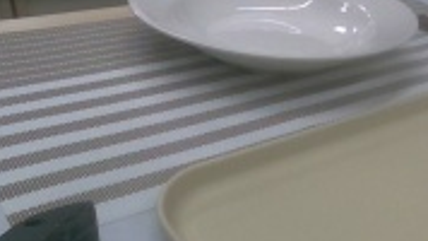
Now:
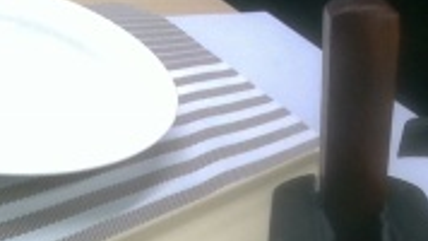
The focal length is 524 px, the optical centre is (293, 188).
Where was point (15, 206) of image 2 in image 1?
[305, 99]
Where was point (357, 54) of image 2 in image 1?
moved
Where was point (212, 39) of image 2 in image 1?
out of view
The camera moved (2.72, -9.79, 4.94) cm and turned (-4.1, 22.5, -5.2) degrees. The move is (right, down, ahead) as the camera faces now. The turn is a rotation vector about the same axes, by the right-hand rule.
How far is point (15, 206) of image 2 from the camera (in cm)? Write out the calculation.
In image 1: (305, 99)
Lens distortion: small
Without the rotation = (305, 99) rotated by (4.1, -22.5, 5.2) degrees = (100, 43)
Shift in y = 43 - 206 = -163 px
Pixels from centre = 43 - 188 = -145 px
Depth = (focal length × move down - pixels from centre × move ahead) / shift = (524 × (-9.79) - (-145) × 4.94) / (-163) = (-5129.96 - (-716.3)) / (-163) = -4413.66 / (-163) = 27.1 cm
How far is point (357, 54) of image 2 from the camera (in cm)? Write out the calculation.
In image 1: it moved, so can't triangulate
Depth by eye ≈ 8.1 cm
